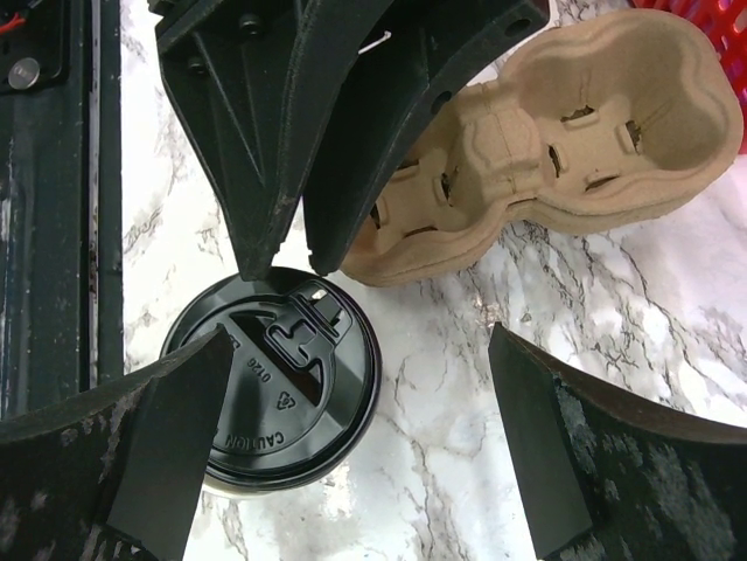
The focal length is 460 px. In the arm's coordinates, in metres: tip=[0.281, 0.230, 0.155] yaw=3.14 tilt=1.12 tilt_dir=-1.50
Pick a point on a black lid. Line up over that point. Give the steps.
Black lid: pixel (305, 382)
Where the gripper would land: (373, 352)
Error right in the picture ≈ -0.025 m
Error up in the picture ≈ -0.011 m
Picture right, in the arm's axes = (cos(yaw), sin(yaw)) = (cos(3.14), sin(3.14)) = (-1.000, 0.002)
Picture up, in the arm's axes = (-sin(yaw), cos(yaw)) = (-0.002, -1.000)
Move = error right × picture right + error up × picture up = -0.025 × (-1.000, 0.002) + (-0.011) × (-0.002, -1.000) = (0.025, 0.011) m
Target = tip + move = (0.281, 0.230) + (0.025, 0.011) = (0.306, 0.241) m
Length of the move = √(0.025² + 0.011²) = 0.027 m
Lined up already (within 0.02 m)? 0.027 ≥ 0.02, so no
